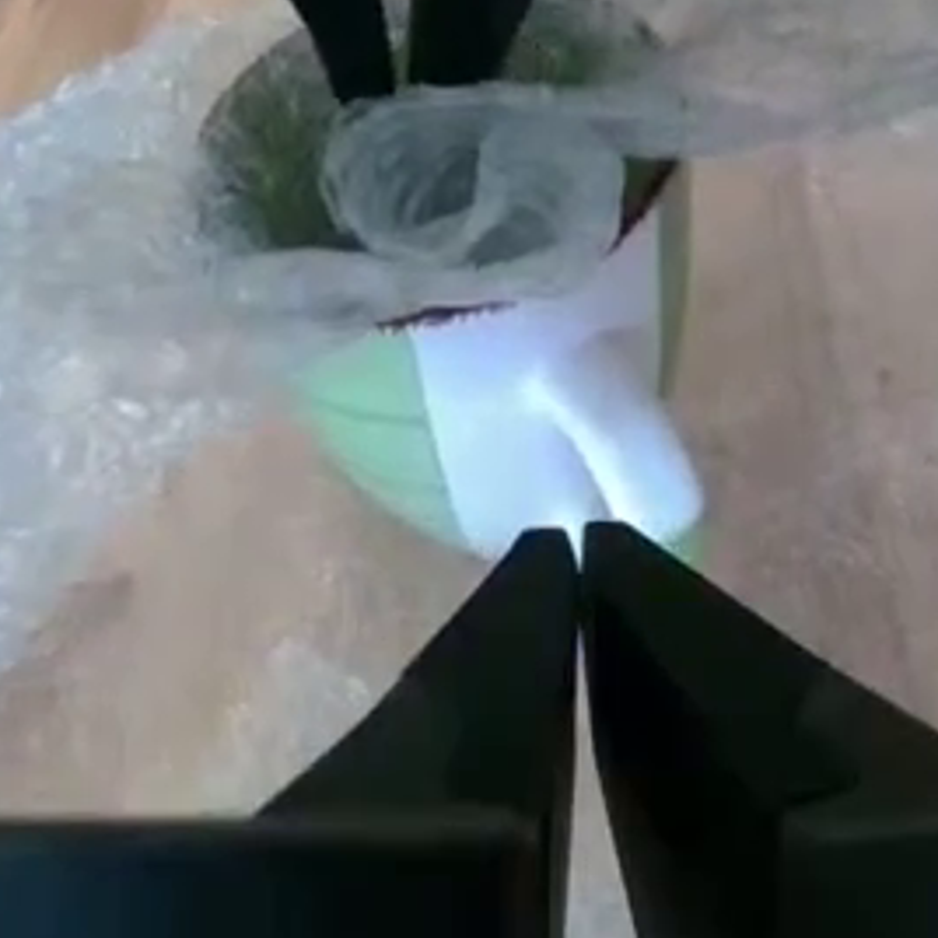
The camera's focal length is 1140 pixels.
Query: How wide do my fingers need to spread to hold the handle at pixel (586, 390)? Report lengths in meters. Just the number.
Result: 0.015
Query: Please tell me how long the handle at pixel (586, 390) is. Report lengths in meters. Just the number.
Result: 0.034
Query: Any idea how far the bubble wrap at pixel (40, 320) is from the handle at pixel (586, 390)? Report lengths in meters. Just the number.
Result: 0.091
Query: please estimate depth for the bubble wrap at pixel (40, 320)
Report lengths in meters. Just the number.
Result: 0.187
